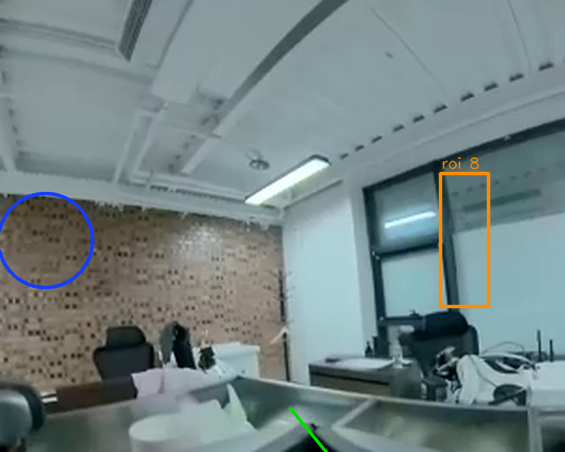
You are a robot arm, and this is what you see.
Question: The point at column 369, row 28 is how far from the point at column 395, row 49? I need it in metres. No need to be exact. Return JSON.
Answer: {"value_m": 0.3}

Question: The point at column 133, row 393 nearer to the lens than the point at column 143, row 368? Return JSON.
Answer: {"value": true}

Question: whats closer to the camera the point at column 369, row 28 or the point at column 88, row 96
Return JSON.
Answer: {"value": "point at column 369, row 28"}

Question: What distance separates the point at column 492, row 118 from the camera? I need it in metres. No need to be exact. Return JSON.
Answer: {"value_m": 2.3}

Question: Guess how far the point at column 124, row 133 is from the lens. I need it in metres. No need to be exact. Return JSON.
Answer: {"value_m": 2.6}

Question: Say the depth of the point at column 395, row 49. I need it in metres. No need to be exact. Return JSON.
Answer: {"value_m": 1.9}

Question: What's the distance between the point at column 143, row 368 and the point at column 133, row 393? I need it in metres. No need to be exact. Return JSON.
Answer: {"value_m": 1.7}

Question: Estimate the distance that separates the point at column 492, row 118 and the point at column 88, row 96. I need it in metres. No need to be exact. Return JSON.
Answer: {"value_m": 3.5}

